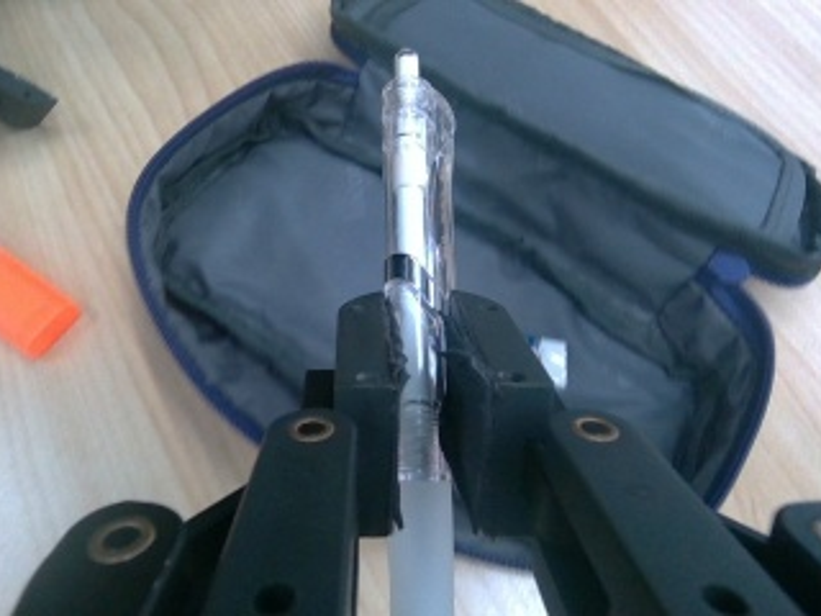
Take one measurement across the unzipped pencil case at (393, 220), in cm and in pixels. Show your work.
Real size ≈ 23.4 cm
Endpoints: (141, 184), (811, 281)
Size in the image = √((811 − 141)² + (281 − 184)²) = 677 px
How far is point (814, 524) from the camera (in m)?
0.056
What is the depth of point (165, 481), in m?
0.191
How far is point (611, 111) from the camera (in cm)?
22.3
